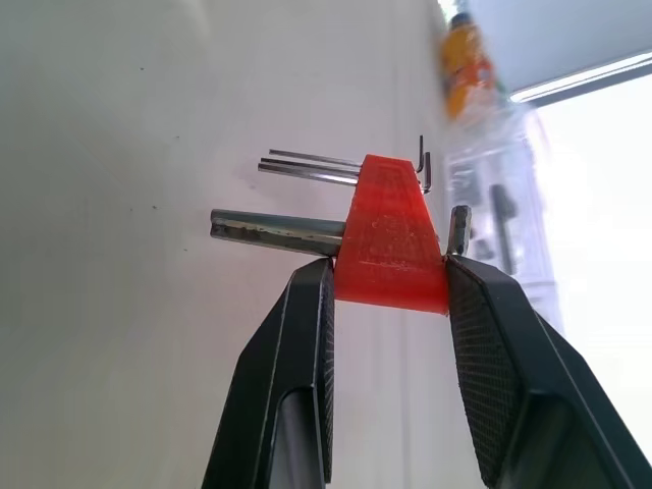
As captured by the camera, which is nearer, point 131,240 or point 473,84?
point 131,240

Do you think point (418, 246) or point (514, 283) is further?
point (418, 246)

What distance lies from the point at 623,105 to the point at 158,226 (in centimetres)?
93.9

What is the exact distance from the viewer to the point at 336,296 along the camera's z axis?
0.10 metres

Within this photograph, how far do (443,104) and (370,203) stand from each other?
1.377 ft

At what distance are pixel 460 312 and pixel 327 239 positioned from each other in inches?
1.41

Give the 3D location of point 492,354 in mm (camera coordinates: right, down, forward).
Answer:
(29, 19, 67)

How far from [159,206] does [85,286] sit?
0.03 meters

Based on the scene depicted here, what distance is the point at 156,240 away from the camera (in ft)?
0.34

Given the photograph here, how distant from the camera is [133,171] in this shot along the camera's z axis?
0.10 metres

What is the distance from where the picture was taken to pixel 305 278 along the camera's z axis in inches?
3.26

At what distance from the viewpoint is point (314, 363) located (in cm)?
6.4

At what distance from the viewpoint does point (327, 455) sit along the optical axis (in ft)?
0.22

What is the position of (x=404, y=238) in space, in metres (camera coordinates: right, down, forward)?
(0.021, -0.001, 0.103)

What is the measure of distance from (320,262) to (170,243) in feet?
0.14

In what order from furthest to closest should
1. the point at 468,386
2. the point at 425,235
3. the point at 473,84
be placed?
the point at 473,84, the point at 425,235, the point at 468,386

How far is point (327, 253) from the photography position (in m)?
0.10

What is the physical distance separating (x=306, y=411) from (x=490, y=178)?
405 mm

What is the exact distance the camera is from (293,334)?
0.225ft

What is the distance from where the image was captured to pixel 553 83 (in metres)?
0.84

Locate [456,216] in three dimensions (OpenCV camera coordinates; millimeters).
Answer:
(47, -9, 140)

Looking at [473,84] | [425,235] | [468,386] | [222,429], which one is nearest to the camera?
[222,429]
